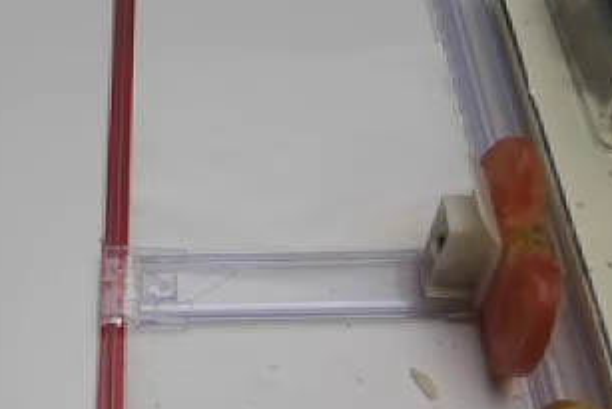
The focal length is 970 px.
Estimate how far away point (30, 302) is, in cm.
40.5
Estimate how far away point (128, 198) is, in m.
0.435
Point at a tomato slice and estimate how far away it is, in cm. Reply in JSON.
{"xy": [527, 288], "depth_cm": 34.6}
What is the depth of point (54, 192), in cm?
43.8
